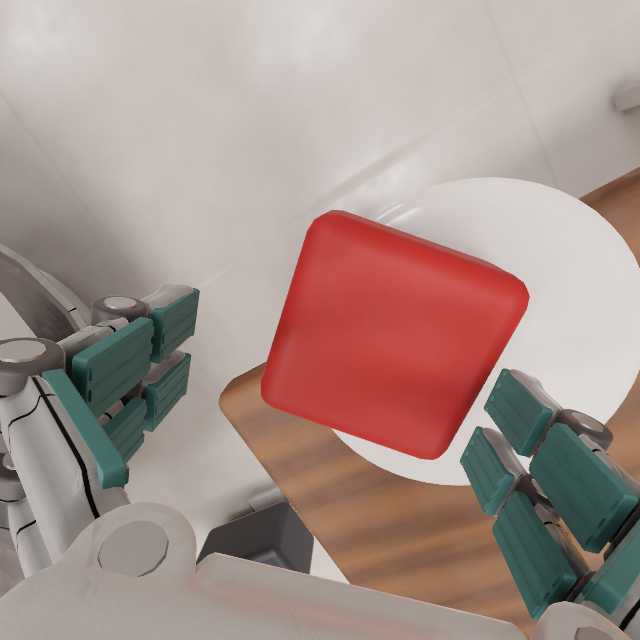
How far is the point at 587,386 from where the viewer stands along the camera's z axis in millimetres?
190

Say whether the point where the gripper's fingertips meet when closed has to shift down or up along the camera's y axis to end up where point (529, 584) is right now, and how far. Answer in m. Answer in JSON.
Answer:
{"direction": "down", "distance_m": 0.051}

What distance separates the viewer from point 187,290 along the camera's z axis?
0.13 m

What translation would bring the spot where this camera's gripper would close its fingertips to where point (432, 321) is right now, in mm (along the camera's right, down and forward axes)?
(35, -24, -11)

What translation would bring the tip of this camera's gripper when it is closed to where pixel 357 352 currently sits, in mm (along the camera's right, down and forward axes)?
(8, -12, -3)

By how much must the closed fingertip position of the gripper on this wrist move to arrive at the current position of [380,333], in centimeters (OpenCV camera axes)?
(1.6, -1.9, -0.7)

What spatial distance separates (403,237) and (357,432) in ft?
0.28

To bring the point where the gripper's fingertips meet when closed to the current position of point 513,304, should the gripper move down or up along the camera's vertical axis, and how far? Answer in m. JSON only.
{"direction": "up", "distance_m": 0.030}

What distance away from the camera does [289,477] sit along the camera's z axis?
0.32 m

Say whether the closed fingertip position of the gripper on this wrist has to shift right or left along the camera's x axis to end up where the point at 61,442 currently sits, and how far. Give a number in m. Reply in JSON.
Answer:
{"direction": "left", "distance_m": 0.050}

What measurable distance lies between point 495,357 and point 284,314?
0.278ft

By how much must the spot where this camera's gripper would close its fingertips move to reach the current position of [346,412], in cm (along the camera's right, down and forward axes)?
(0.4, 1.5, 0.6)

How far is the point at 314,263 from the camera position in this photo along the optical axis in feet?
0.44

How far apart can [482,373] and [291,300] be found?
81 mm

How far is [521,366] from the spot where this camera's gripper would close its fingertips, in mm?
108

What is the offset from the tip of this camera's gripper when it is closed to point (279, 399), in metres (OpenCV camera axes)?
(-0.025, 0.010, 0.008)

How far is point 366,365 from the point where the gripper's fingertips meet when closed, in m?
0.01

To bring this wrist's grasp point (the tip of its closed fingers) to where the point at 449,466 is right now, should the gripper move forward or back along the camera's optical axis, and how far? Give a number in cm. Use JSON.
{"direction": "forward", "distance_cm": 6.9}

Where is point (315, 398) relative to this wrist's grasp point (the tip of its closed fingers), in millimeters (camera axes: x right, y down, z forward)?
(-9, 9, 6)

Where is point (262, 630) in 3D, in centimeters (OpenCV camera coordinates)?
(-0.6, 3.3, 3.9)
